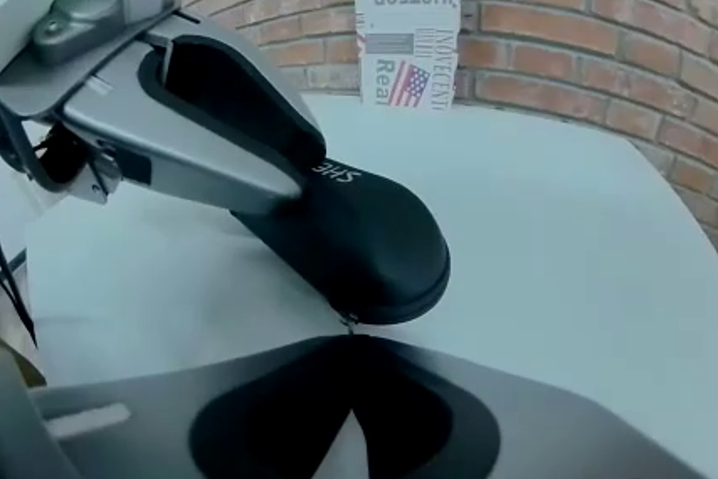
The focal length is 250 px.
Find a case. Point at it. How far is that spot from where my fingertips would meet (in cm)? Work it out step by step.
Where the fingertips would meet: pixel (340, 334), depth ≈ 10.7 cm
Case: pixel (365, 239), depth ≈ 10.0 cm
Ahead = object depth - fingertip depth = 10.0 - 10.7 = -0.7 cm
Right of the fingertips ≈ 1.1 cm
Down from the fingertips ≈ -4.3 cm
Distance = √(ahead² + right² + down²) = √((-0.7)² + 1.1² + (-4.3)²) = 4.5 cm
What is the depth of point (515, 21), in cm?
31.5
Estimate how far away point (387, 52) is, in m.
0.390
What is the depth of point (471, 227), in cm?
18.6
